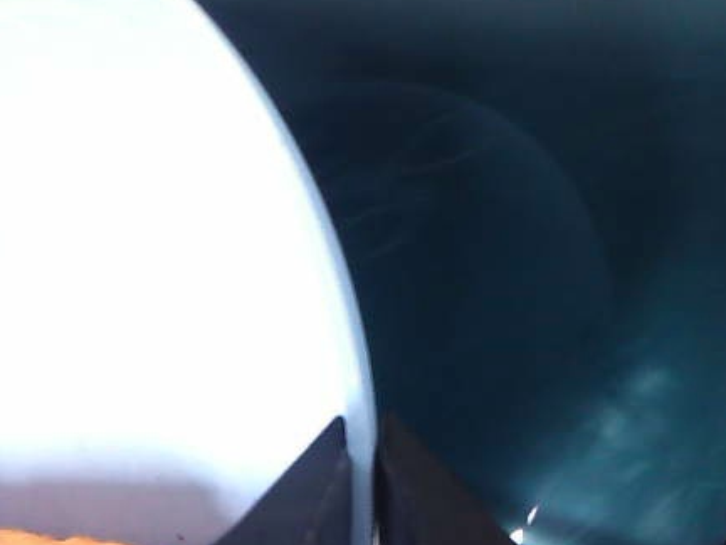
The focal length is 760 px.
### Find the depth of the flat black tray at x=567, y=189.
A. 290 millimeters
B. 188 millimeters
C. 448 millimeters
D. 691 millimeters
B.

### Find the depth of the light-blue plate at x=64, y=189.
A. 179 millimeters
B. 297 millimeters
A.

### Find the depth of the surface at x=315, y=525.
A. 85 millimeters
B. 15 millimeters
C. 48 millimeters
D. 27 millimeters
A.

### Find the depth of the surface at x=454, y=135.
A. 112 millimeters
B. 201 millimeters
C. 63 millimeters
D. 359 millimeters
B.

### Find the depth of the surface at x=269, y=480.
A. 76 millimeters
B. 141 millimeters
B.

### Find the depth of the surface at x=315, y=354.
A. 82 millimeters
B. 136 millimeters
B.

